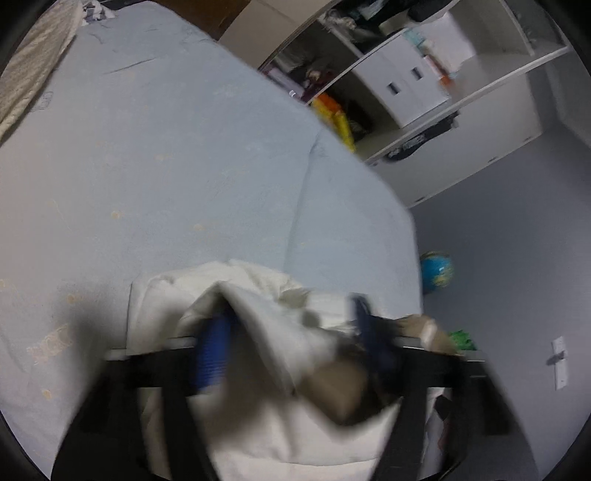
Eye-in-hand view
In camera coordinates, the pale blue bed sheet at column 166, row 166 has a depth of 294 millimeters.
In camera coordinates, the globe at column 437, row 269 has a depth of 1361 millimeters.
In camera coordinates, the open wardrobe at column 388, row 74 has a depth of 960 millimeters.
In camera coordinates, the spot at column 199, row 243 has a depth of 291 millimeters.
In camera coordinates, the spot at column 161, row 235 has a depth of 257 millimeters.
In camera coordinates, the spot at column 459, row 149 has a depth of 1574 millimeters.
